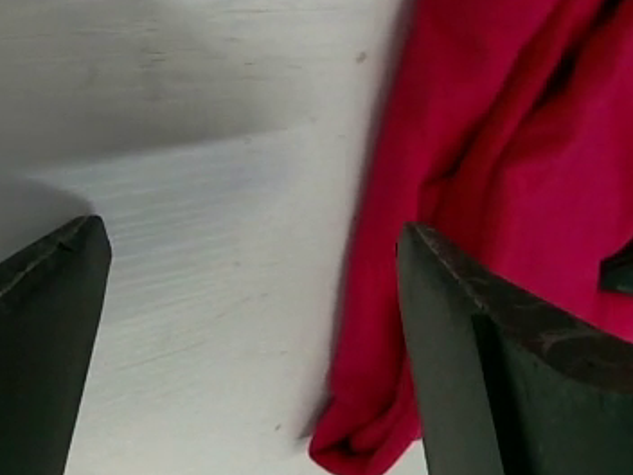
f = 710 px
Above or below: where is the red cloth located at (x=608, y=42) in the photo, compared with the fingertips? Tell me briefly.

In the photo, the red cloth located at (x=608, y=42) is above the fingertips.

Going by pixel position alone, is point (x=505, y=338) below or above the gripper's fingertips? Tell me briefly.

In the shot, point (x=505, y=338) is below the gripper's fingertips.

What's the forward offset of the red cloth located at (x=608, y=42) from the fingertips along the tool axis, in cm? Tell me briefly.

4.7 cm.

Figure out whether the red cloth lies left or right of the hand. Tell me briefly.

The red cloth? right.

